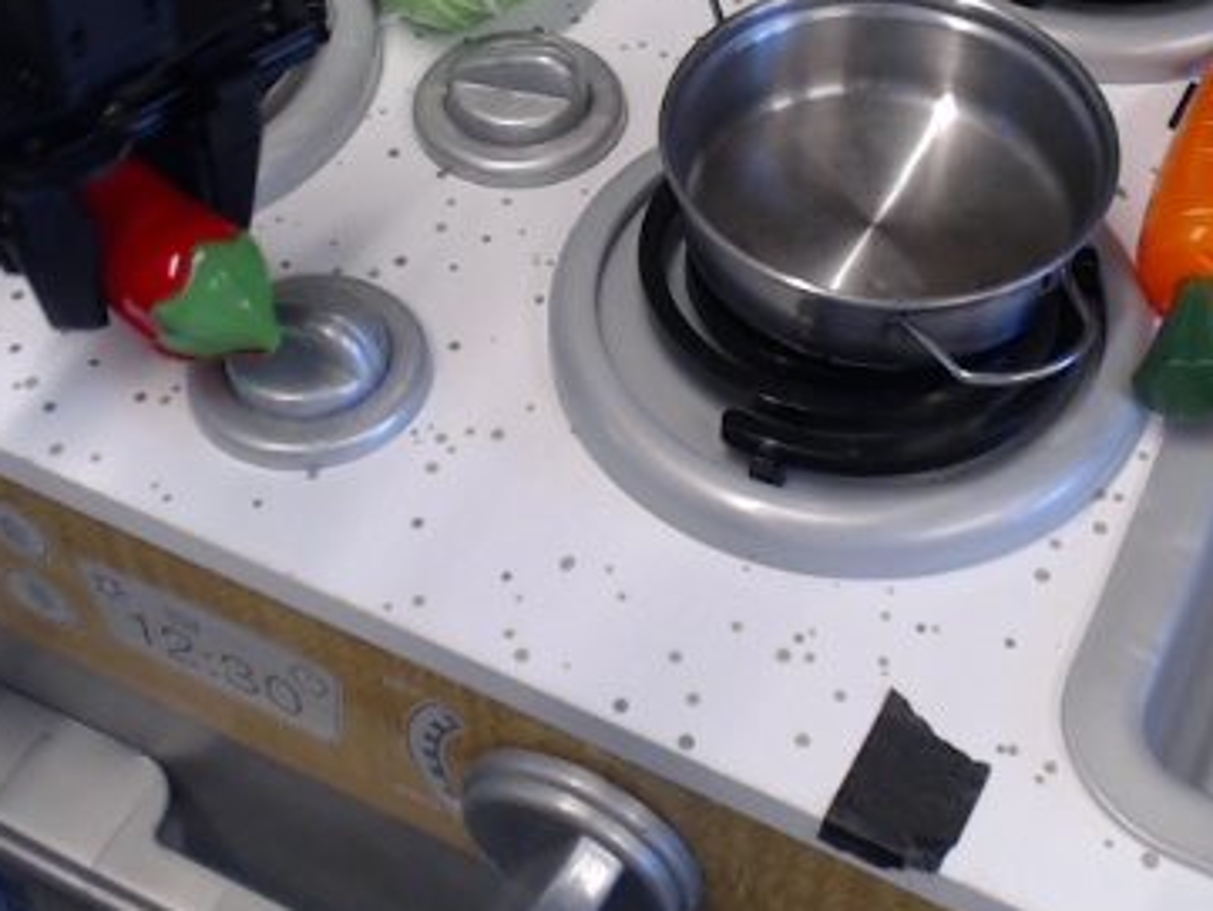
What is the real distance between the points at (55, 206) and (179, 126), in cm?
4.5
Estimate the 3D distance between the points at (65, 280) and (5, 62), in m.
0.050
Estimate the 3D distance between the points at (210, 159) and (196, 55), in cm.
2.5
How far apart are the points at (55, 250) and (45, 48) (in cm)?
4.8
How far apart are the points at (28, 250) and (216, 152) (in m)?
0.046
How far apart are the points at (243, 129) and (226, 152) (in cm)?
0.6
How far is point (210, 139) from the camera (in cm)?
43.7
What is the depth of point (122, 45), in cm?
40.1
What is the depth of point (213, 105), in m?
0.426
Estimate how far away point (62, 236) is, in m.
0.416
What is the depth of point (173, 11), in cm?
40.6
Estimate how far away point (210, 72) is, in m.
0.430
